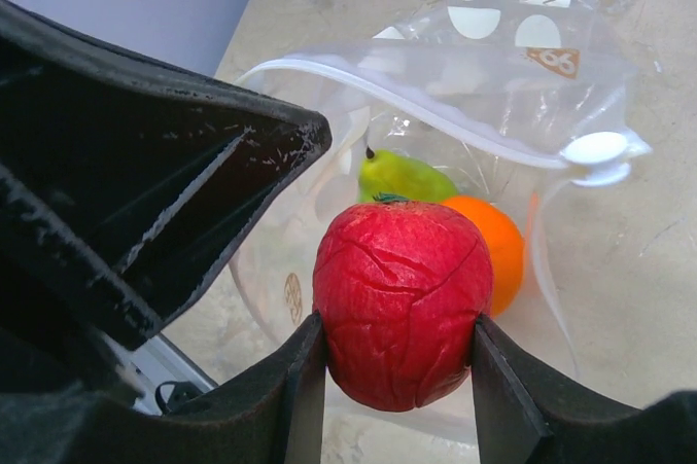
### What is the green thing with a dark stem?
It is a pear, possibly a fake one.

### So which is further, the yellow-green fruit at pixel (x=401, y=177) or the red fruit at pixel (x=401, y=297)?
The yellow-green fruit.

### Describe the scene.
A black two-fingered gripper holds a wrinkled red fruit-like object above an open, clear plastic bag. Inside the bag are a green pear and an orange fruit, which may be artificial. The bag rests on a pale, scuffed surface.

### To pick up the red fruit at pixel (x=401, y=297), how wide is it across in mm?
55 millimetres.

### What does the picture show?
A black gripper is holding a red fruit-like object over an open clear zip bag with other fruit in it.

